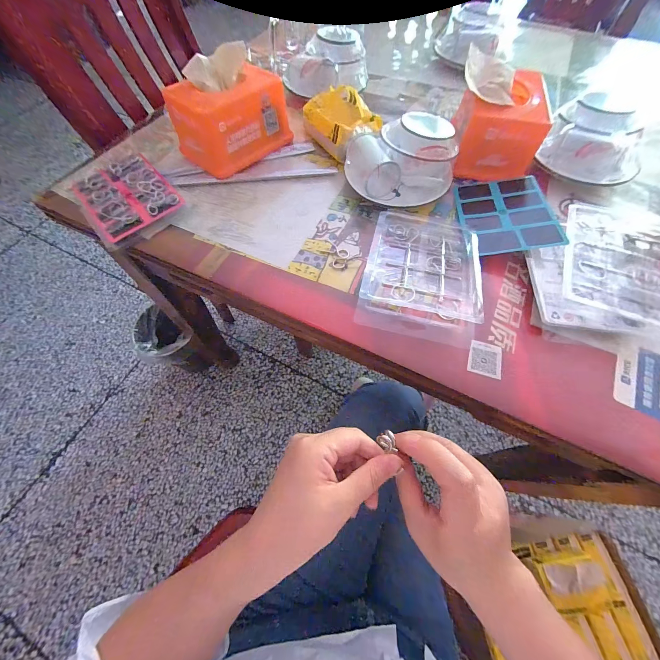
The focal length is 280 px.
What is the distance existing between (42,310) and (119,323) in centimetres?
33.9

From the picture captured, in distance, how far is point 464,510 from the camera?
17.4 centimetres

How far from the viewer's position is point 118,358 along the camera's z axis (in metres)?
1.072

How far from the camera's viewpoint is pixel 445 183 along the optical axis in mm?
399

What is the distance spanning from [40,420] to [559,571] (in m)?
1.496

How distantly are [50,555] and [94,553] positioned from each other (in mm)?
116

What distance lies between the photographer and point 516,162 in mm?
403

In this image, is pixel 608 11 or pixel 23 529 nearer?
pixel 23 529

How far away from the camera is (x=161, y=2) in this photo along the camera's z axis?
555 mm

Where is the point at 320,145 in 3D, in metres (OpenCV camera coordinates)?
(-0.017, -0.310, 0.472)

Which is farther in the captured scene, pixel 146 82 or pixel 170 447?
pixel 170 447

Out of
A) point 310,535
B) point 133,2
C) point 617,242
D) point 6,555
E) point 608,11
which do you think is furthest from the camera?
point 608,11

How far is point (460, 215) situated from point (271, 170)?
29.9 centimetres

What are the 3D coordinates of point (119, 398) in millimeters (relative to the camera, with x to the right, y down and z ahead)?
(-752, 245, 1005)

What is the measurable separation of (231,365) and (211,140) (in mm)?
799

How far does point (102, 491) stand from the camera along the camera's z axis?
2.862 ft

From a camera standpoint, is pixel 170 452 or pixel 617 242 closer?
pixel 617 242

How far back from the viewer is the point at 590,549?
0.627 metres

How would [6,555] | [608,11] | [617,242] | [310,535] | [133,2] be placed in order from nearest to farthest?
[310,535], [617,242], [133,2], [6,555], [608,11]

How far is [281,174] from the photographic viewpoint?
448 millimetres

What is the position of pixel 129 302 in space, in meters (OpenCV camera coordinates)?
(-0.854, -0.115, 1.196)

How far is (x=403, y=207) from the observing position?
1.374 feet

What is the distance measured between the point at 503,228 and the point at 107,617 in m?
0.592
